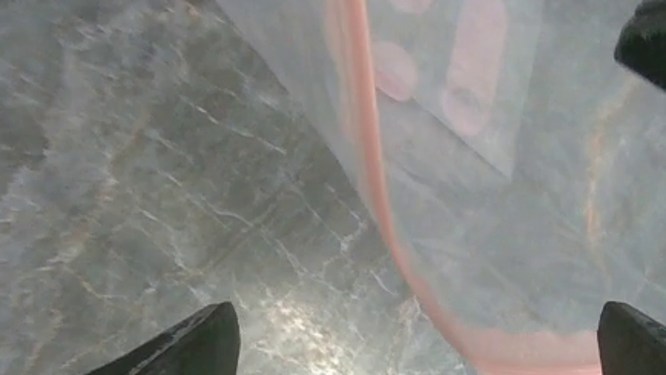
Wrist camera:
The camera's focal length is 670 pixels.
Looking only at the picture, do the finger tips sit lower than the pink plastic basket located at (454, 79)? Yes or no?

Yes

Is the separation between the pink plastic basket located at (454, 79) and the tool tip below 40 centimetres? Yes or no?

Yes

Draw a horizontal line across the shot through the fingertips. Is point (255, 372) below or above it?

Below

